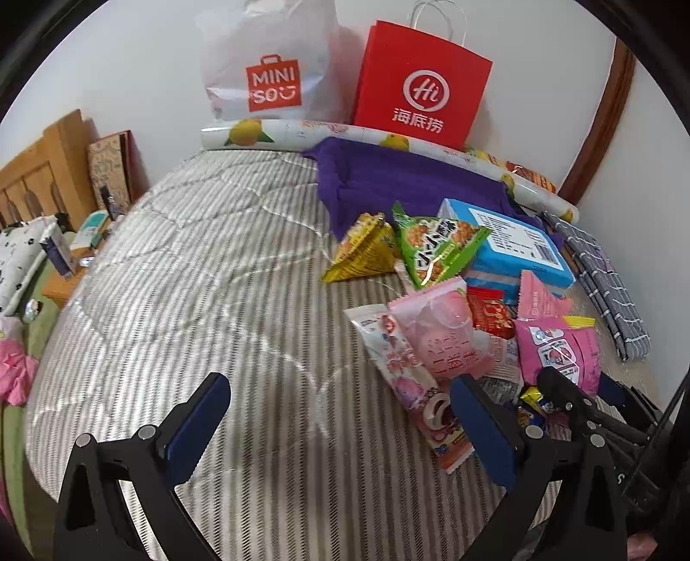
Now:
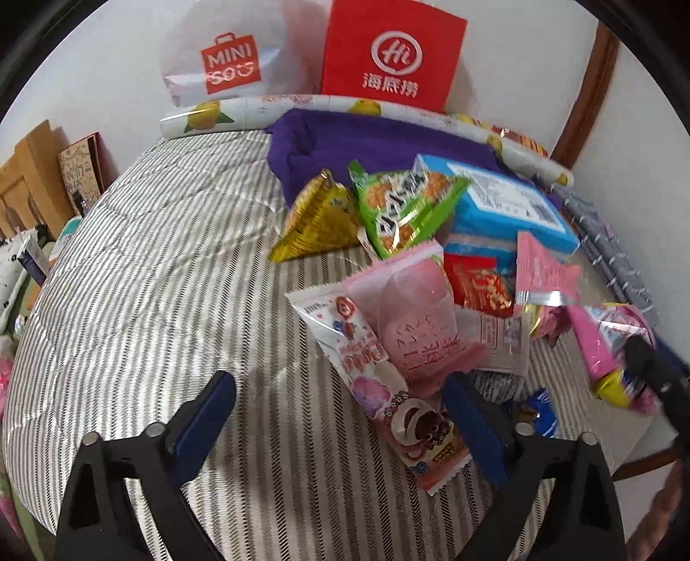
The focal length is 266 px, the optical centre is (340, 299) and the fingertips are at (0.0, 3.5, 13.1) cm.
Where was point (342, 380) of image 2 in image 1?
[384, 379]
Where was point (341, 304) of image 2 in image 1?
[385, 320]
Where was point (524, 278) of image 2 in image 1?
[524, 307]
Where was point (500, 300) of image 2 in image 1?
[504, 325]
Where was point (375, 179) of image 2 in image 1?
[414, 222]
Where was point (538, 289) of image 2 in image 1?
[535, 317]
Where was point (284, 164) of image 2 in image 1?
[334, 196]
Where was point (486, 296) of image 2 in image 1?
[494, 321]
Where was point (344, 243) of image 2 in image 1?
[383, 271]
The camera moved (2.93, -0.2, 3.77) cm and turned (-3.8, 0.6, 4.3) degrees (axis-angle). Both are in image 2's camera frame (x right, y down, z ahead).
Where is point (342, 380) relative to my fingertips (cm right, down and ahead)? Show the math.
Match in image 1: (384, 379)
Lens distortion: small
With the camera's turn undone = (384, 379) rotated by (3.8, -0.6, -4.3) degrees = (386, 357)
Disparity in x = 386 - 342 = 44 px
Pixels from centre = 386 - 340 = 46 px
Depth = (focal length * move right - pixels from centre * move ahead) / disparity = (266 * 2.93 - 46 * 3.77) / 44 = (779.38 - 173.42) / 44 = 605.96 / 44 = 13.8 cm
Right of the camera = (x - centre x) * depth / focal length = (342 - 340) * 13.8 / 266 = 0.1 cm
Down from the camera = (y - centre y) * depth / focal length = (380 - 299) * 13.8 / 266 = 4.2 cm
Offset = (right, down, depth) - fingertips = (0.1, 4.2, 13.8) - (0.0, 3.5, 13.1) = (0.1, 0.7, 0.7) cm
If I closed now, would that point be between the fingertips? maybe
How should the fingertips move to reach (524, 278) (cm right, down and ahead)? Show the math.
Match in image 1: (524, 307)
Lens distortion: too large to triangulate
Estimated depth ~ 14.9 cm
Right of the camera ~ 12.6 cm
Down from the camera ~ -1.5 cm
Offset = (right, down, depth) - fingertips = (12.6, -1.5, 14.9) - (0.0, 3.5, 13.1) = (12.6, -5.0, 1.8) cm
If I closed now, would that point be between the fingertips? no
